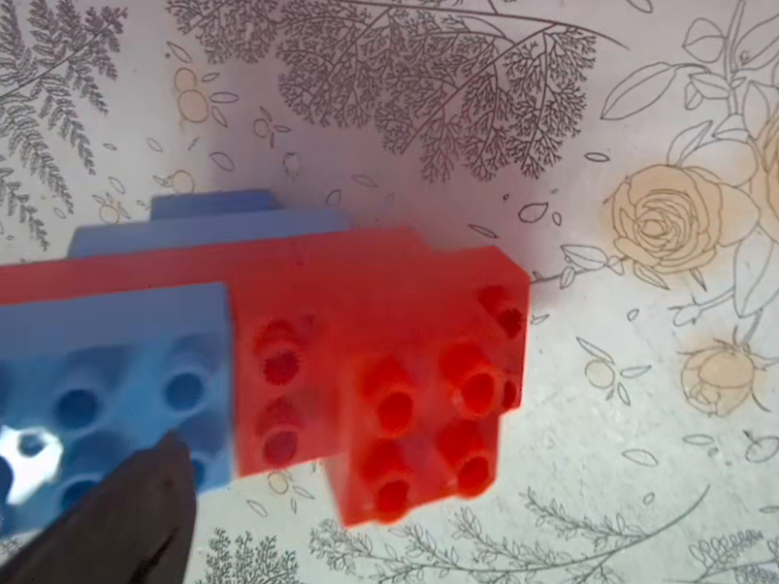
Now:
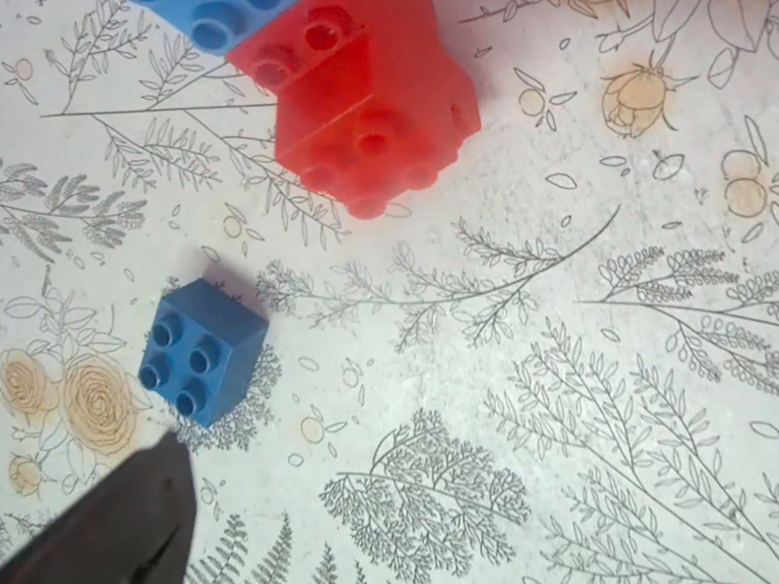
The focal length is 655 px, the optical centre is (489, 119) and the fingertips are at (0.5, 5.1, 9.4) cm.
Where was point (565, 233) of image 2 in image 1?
[648, 510]
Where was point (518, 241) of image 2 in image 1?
[596, 515]
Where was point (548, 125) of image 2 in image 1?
[621, 399]
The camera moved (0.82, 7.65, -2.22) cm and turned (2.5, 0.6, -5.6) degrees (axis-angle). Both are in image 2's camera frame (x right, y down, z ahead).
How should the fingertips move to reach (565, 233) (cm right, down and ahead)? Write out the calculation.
Match in image 1: (648, 510)
Lens distortion: small
Without the rotation = (648, 510) rotated by (-2.5, -0.6, 5.6) degrees = (604, 563)
Disparity in y = 563 - 233 = 330 px
Pixels from centre = 563 - 119 = 444 px
Depth = (focal length × move down - pixels from centre × move ahead) / disparity = (655 × 7.65 - 444 × (-2.22)) / 330 = (5010.75 - (-985.68)) / 330 = 5996.43 / 330 = 18.2 cm
Right of the camera ≈ 2.1 cm
Down from the camera ≈ 3.0 cm
From the fingertips = (right, down, depth) - fingertips = (2.1, 3.0, 18.2) - (0.5, 5.1, 9.4) = (1.6, -2.1, 8.8) cm
Between the fingers? no
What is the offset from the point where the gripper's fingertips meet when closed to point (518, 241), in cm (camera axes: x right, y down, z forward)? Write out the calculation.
Match in image 1: (596, 515)
Lens distortion: small
Without the rotation = (596, 515) rotated by (-2.5, -0.6, 5.6) degrees = (550, 563)
Disparity in y = 563 - 241 = 322 px
Pixels from centre = 563 - 119 = 444 px
Depth = (focal length × move down - pixels from centre × move ahead) / disparity = (655 × 7.65 - 444 × (-2.22)) / 322 = (5010.75 - (-985.68)) / 322 = 5996.43 / 322 = 18.6 cm
Right of the camera ≈ 0.8 cm
Down from the camera ≈ 3.2 cm
From the fingertips = (right, down, depth) - fingertips = (0.8, 3.2, 18.6) - (0.5, 5.1, 9.4) = (0.3, -1.9, 9.2) cm
Between the fingers? no
